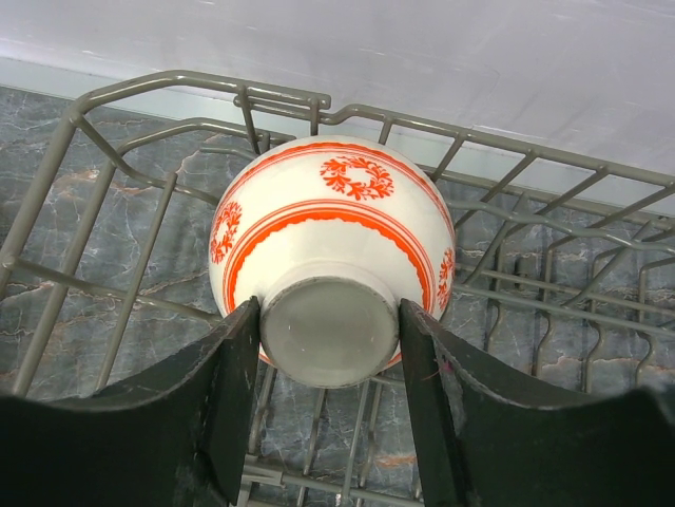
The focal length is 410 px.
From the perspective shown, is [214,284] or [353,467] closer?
[214,284]

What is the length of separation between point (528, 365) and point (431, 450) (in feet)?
0.508

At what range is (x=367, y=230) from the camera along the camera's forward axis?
5.52 inches

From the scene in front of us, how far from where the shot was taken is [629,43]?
0.602 feet

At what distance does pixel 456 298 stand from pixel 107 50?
0.258 meters

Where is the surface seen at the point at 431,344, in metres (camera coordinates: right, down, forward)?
(0.024, 0.023, 0.104)

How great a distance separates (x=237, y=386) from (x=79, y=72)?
10.09 inches

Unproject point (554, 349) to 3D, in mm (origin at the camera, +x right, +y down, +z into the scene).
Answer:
(125, 54, 234)

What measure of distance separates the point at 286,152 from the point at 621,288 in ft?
0.716

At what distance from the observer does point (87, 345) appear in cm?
21.8

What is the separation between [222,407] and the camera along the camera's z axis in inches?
3.76

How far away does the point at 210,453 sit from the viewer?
86mm

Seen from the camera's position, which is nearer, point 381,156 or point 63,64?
point 381,156

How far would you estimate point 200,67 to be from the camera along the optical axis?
0.819 feet

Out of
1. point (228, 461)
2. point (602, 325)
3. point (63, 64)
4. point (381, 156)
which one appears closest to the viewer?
point (228, 461)

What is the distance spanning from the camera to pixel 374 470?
21.2 cm

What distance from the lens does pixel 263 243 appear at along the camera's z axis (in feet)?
0.464
